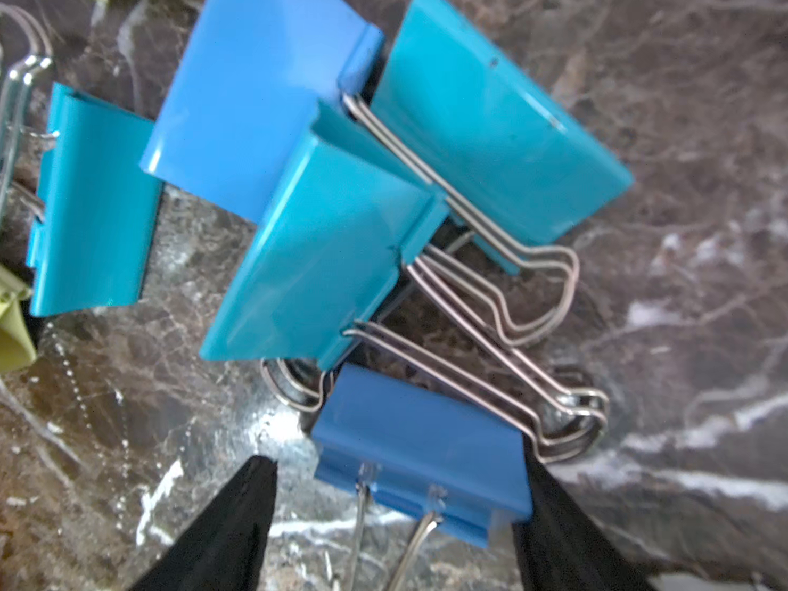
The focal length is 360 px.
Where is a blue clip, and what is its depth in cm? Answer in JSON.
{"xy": [89, 246], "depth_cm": 9.1}
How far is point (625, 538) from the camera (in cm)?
9.8
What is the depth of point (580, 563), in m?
0.062
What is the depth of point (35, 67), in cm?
9.5
